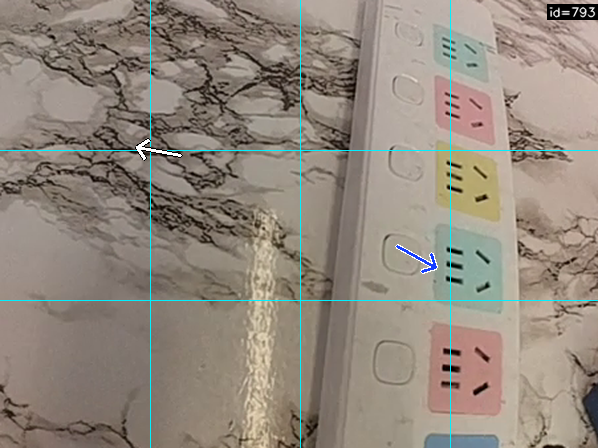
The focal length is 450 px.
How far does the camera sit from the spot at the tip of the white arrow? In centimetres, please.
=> Approximately 19.2 cm.
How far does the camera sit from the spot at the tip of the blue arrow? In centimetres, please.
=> Approximately 16.9 cm.
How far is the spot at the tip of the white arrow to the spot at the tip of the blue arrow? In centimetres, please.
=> Approximately 13.8 cm.
